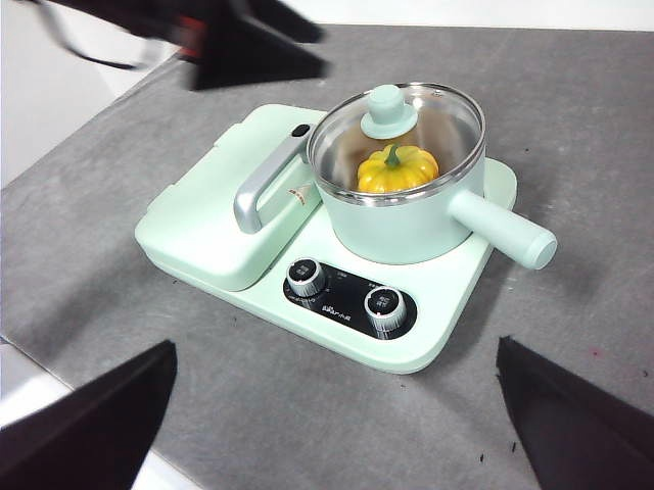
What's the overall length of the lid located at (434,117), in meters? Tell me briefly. Estimated 0.153 m.
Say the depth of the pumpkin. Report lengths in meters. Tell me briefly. Approximately 0.438 m.
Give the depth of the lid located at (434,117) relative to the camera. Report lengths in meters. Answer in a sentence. The lid located at (434,117) sits about 0.430 m away.
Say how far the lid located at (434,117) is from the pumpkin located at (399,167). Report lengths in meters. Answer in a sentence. I'd say 0.056 m.
